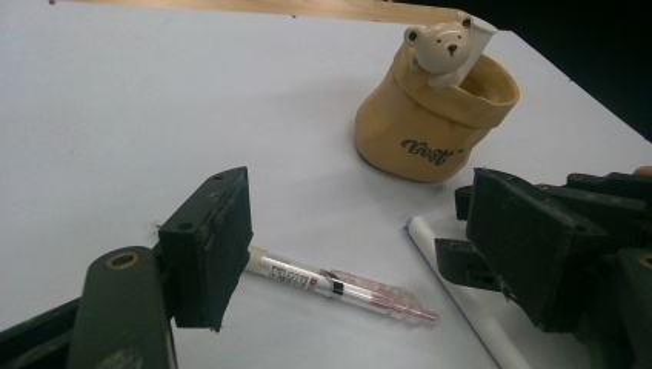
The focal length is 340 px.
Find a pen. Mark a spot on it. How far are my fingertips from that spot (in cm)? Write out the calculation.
Where the fingertips would meet: at (354, 206), depth: about 11.4 cm
Pen: at (388, 300), depth: about 16.9 cm
Ahead = object depth - fingertip depth = 16.9 - 11.4 = 5.5 cm
Right of the fingertips: about 2.2 cm
Down from the fingertips: about 5.1 cm
Distance = sqrt(ahead^2 + right^2 + down^2) = sqrt(5.5^2 + 2.2^2 + 5.1^2) = 7.8 cm
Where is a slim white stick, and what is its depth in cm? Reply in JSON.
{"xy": [497, 342], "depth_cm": 17.3}
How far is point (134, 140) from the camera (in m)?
0.192
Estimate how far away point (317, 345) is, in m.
0.153
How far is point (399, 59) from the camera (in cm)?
20.5
